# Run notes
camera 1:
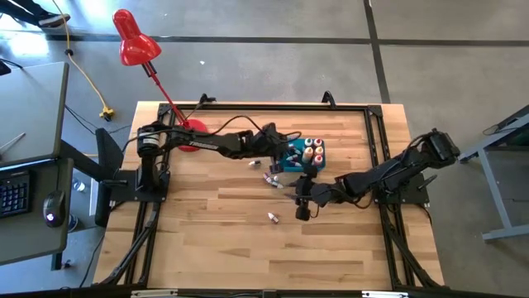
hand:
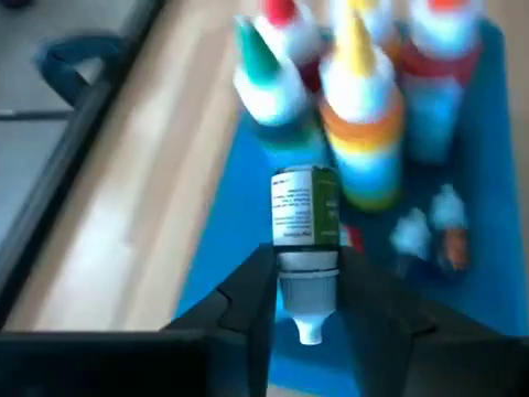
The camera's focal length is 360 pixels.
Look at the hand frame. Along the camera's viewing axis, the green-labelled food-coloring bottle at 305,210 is ten centimetres out.
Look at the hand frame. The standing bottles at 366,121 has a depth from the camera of fifteen centimetres.
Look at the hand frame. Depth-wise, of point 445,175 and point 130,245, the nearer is point 445,175.
